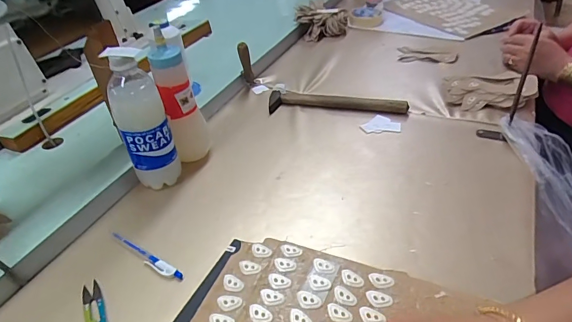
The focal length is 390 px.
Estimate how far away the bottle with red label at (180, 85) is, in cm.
57.2
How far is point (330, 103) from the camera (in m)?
0.713
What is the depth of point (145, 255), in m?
0.480
